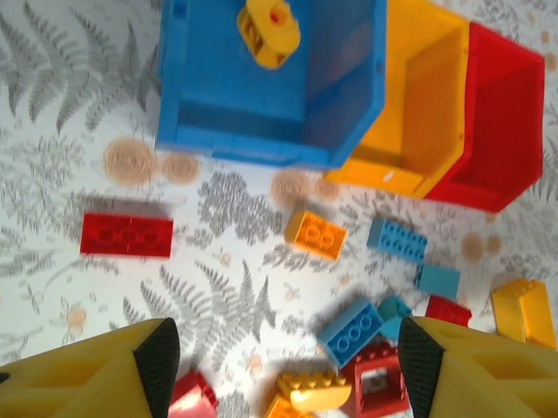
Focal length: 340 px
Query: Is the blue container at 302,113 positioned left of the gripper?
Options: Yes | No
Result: No
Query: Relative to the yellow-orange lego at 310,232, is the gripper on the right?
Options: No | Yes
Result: No
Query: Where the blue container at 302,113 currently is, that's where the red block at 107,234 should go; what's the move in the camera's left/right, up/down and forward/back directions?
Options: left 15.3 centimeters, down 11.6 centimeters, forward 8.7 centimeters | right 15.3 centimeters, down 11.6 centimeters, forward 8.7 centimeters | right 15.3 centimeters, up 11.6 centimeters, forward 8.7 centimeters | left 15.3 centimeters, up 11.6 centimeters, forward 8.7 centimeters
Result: right 15.3 centimeters, up 11.6 centimeters, forward 8.7 centimeters
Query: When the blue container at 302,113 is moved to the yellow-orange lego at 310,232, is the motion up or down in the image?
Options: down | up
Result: down
